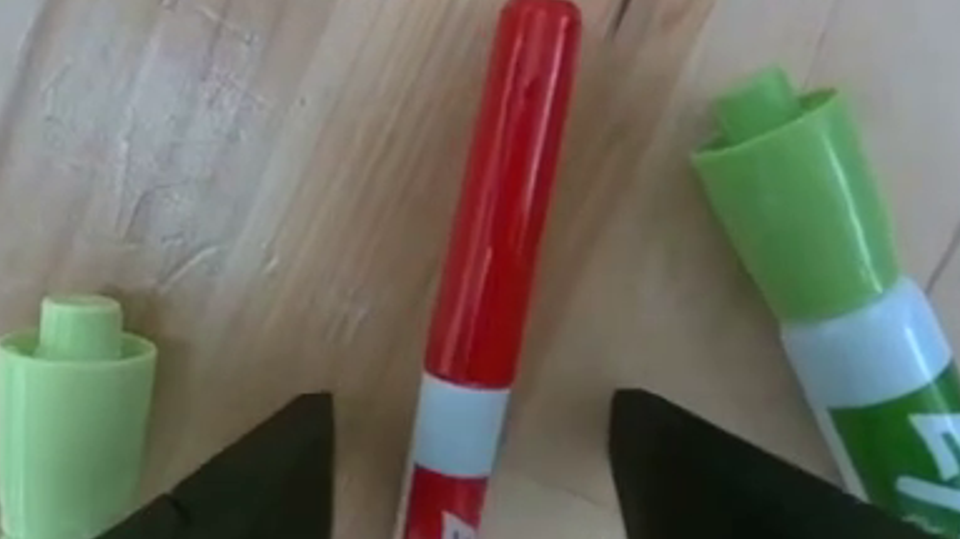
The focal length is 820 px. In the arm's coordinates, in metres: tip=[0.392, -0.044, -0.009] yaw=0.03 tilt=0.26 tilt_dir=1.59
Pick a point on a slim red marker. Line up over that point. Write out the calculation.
Slim red marker: pixel (462, 357)
Going straight down, the gripper lands at: (481, 432)
Offset right in the picture ≈ -0.003 m
Offset up in the picture ≈ 0.012 m
Picture right, in the arm's axes = (cos(yaw), sin(yaw)) = (cos(0.03), sin(0.03)) = (1.000, 0.030)
Picture up, in the arm's axes = (-sin(yaw), cos(yaw)) = (-0.030, 1.000)
Move = offset right × picture right + offset up × picture up = -0.003 × (1.000, 0.030) + 0.012 × (-0.030, 1.000) = (-0.003, 0.012) m
Goal = tip + move = (0.392, -0.044) + (-0.003, 0.012) = (0.389, -0.032) m
Distance to move = √((-0.003)² + 0.012²) = 0.012 m
Lined up before the move (within 0.02 m)? 0.012 < 0.02, so yes
